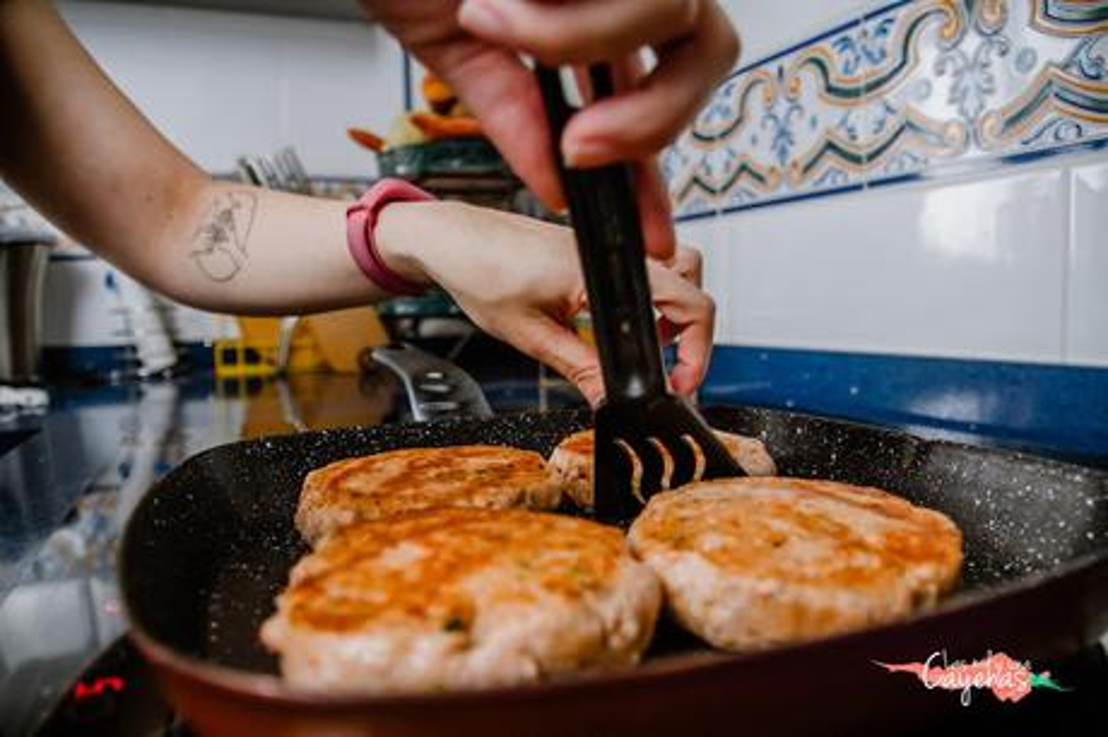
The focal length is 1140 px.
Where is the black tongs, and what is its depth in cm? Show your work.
Position in the image: (625, 340)
Opposite edges: (552, 71), (658, 490)
Size in the image = sqrt((658 - 552)^2 + (490 - 71)^2) = 432 px
Actual size ≈ 18.4 cm
Distance = focal length * actual size / size in the image = 1140 * 18.4 / 432 = 48.6 cm
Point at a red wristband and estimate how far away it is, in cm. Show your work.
Position in the image: (367, 225)
Opposite edges: (379, 181), (381, 287)
Size in the image = sqrt((381 - 379)^2 + (287 - 181)^2) = 106 px
Actual size ≈ 6.0 cm
Distance = focal length * actual size / size in the image = 1140 * 6.0 / 106 = 64.5 cm
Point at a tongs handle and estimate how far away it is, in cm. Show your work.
Position in the image: (610, 254)
Opposite edges: (555, 71), (641, 396)
Size in the image = sqrt((641 - 555)^2 + (396 - 71)^2) = 336 px
Actual size ≈ 13.4 cm
Distance = focal length * actual size / size in the image = 1140 * 13.4 / 336 = 45.5 cm
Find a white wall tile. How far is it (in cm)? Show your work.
Position in the image: (904, 270)
Opposite edges: (711, 280), (1063, 261)
Size in the image = sqrt((1063 - 711)^2 + (280 - 261)^2) = 353 px
Actual size ≈ 24.7 cm
Distance = focal length * actual size / size in the image = 1140 * 24.7 / 353 = 79.8 cm
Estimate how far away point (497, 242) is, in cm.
59.1
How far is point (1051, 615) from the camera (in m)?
0.38
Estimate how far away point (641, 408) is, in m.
0.49
